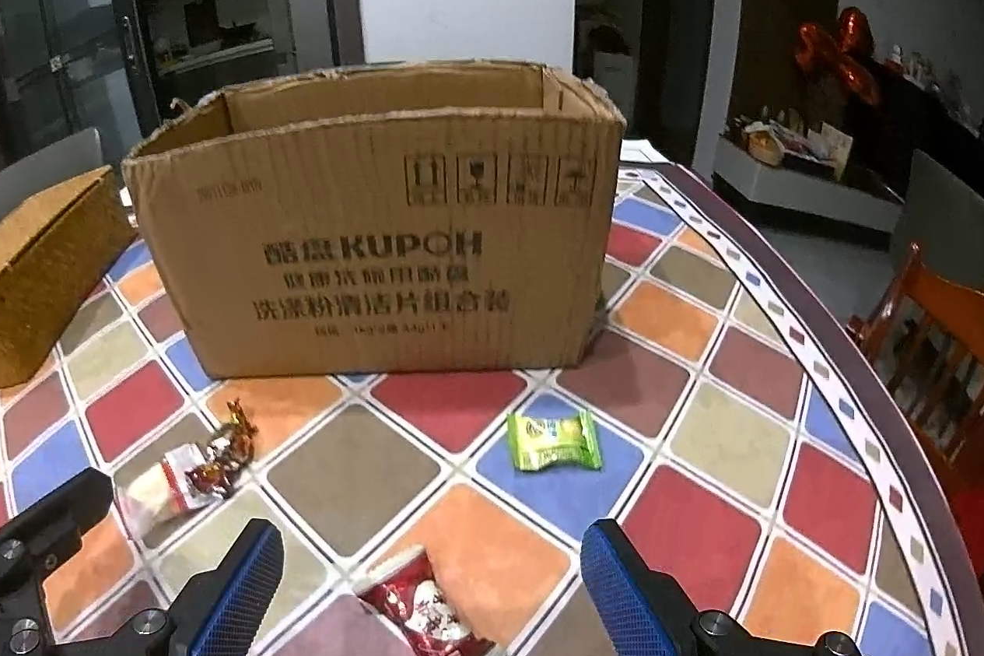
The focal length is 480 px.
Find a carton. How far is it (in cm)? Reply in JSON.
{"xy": [414, 215], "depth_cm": 19.9}
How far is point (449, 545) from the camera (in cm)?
20.5
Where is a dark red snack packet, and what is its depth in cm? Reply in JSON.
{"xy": [405, 591], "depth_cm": 17.2}
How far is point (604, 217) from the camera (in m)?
0.20
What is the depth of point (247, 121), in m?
0.28
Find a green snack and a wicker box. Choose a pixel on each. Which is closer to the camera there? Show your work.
Green snack: at (539, 444), depth ≈ 22.7 cm
Wicker box: at (59, 250), depth ≈ 32.8 cm
Comparison: 22.7 < 32.8
Closer: green snack
